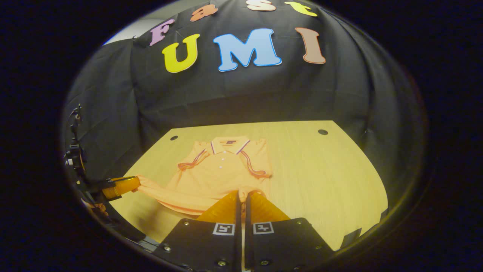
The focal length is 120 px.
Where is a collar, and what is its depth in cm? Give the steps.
Position in the image: (242, 140)
Opposite edges: (211, 146), (246, 144)
Apparent span = sqrt((246 - 211)**2 + (146 - 144)**2) = 35 px
Physical span ~ 15.7 cm
Distance from the camera = focal length * physical span / apparent span = 120 * 15.7 / 35 = 53.8 cm
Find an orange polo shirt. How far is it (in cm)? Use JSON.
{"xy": [225, 166], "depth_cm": 41.8}
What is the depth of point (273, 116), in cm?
67.2
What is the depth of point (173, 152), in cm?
53.8
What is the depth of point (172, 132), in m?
0.751
